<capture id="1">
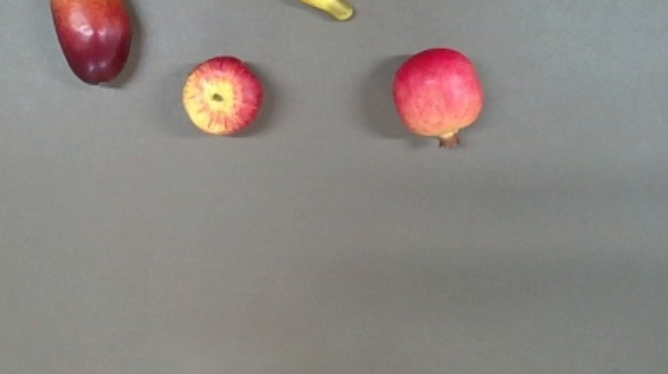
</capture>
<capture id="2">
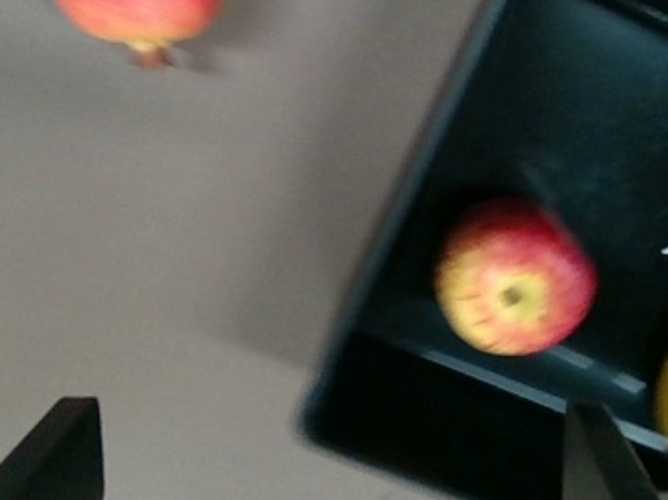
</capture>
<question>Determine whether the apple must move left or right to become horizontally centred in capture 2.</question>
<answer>left</answer>
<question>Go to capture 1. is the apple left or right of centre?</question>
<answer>left</answer>
